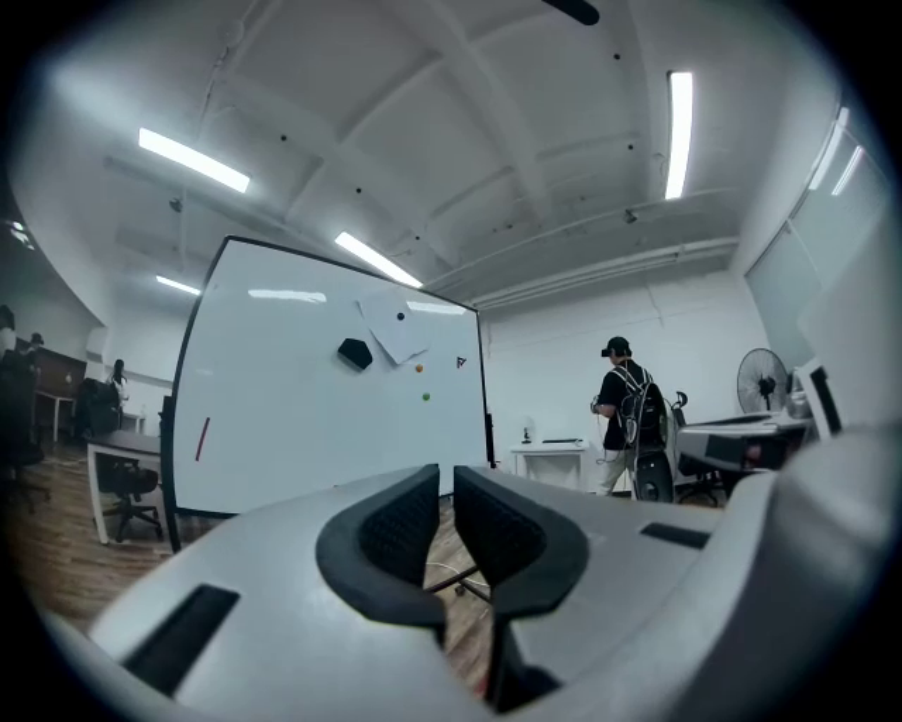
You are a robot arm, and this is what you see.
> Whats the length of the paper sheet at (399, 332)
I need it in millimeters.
293
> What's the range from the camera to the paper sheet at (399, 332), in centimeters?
85
